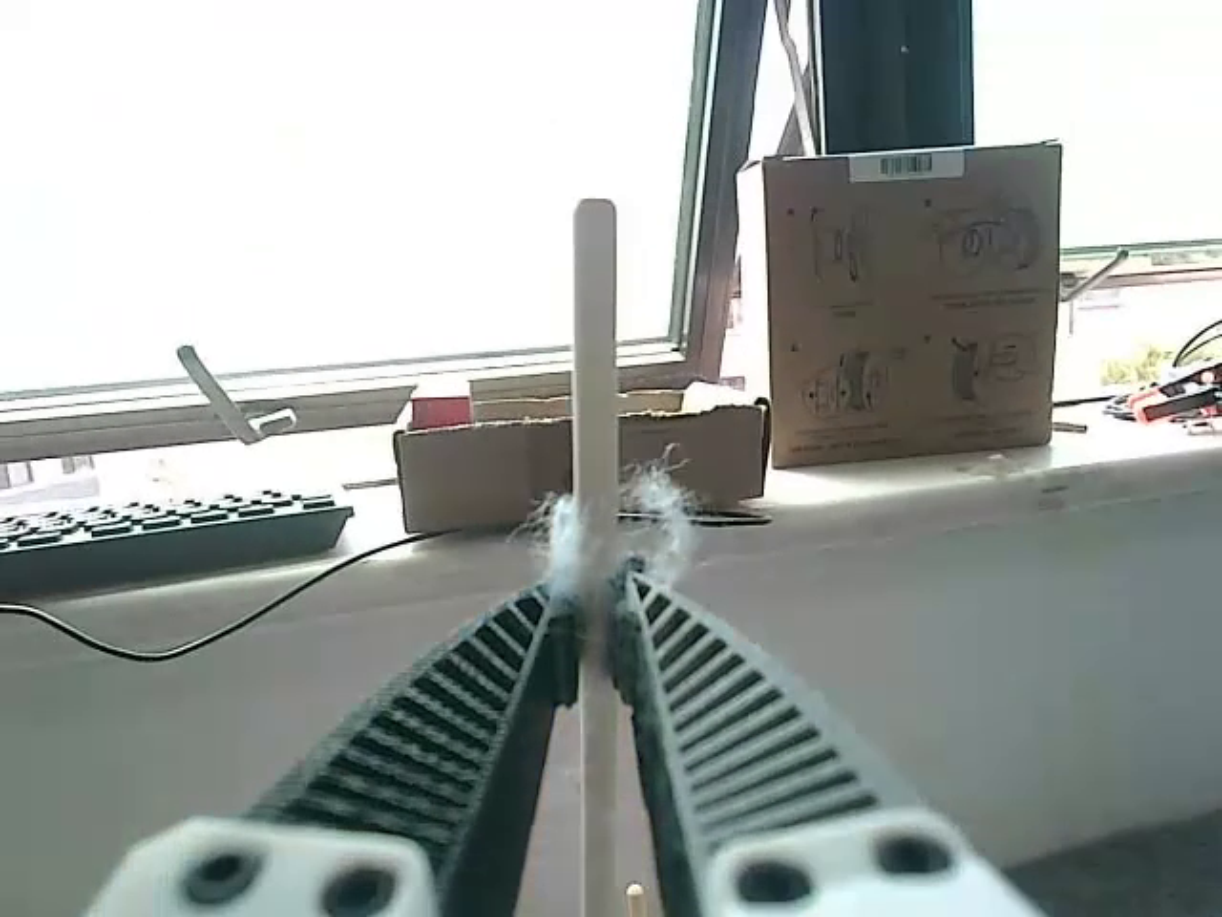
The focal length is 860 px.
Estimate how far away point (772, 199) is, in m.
0.511
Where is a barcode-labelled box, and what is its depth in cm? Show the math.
Location: (898, 316)
Endpoints: (911, 150), (922, 455)
Size in pixels = √((922 - 911)² + (455 - 150)²) = 305 px
Real size ≈ 18.5 cm
Distance from the camera = focal length × real size / size in pixels = 860 × 18.5 / 305 = 52.2 cm
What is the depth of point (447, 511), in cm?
41.6
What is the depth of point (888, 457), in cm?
54.7
